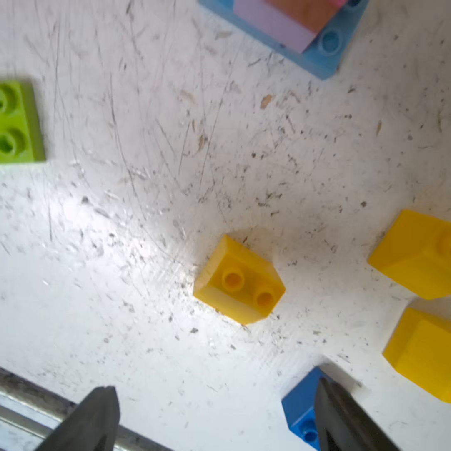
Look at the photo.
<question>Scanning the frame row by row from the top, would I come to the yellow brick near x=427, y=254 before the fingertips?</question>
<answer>yes</answer>
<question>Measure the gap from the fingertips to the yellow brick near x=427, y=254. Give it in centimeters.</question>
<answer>10.6</answer>
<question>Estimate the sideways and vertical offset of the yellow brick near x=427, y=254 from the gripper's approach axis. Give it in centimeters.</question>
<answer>right 9.2 / up 3.1</answer>
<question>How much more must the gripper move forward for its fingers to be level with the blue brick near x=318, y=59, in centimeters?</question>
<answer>7.4</answer>
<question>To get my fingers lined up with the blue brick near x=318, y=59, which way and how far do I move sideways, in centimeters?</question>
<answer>right 4.3</answer>
